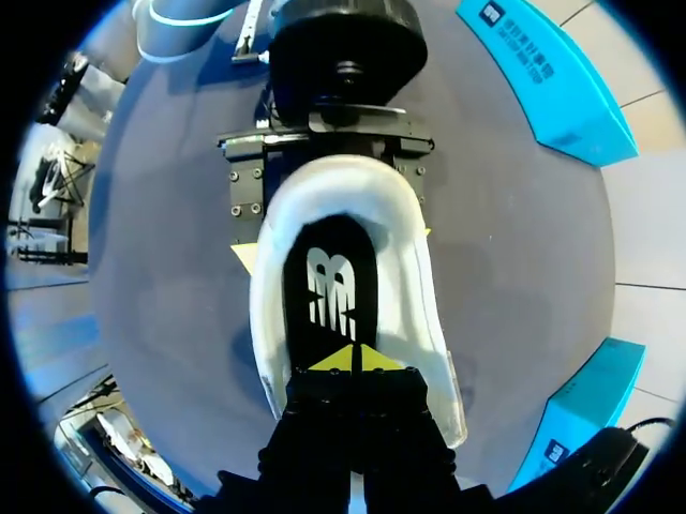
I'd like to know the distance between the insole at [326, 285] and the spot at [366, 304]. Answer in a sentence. Going straight from the insole at [326, 285] to the spot at [366, 304] covers 2.8 centimeters.
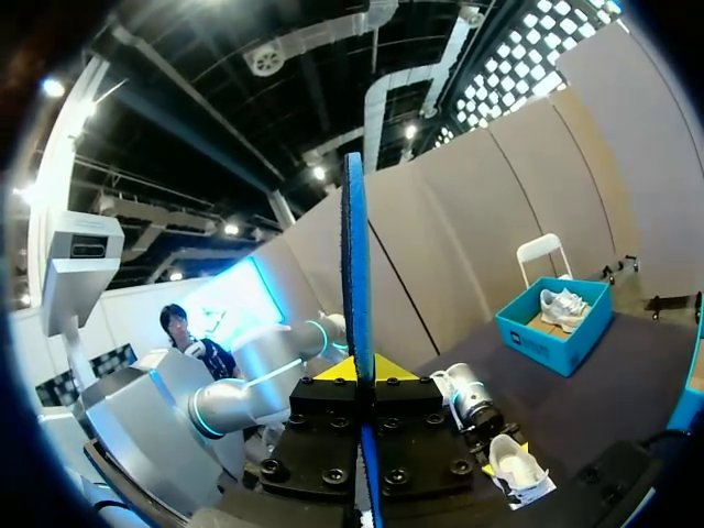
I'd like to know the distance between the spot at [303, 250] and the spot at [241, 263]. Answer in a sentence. Going straight from the spot at [303, 250] to the spot at [241, 263] covers 59.3 centimeters.
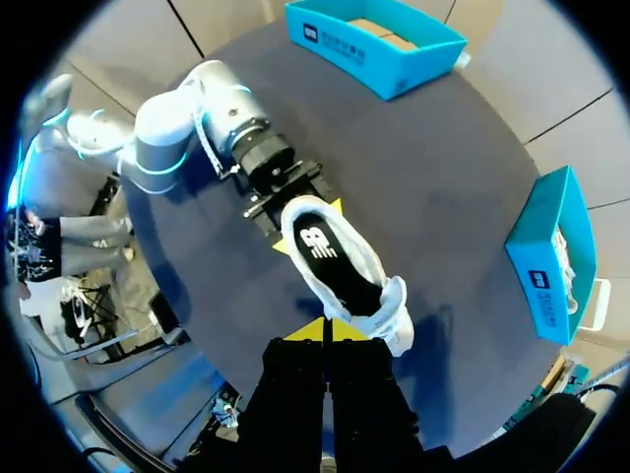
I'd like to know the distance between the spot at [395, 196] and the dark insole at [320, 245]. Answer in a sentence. Going straight from the spot at [395, 196] to the dark insole at [320, 245] covers 16.2 centimeters.
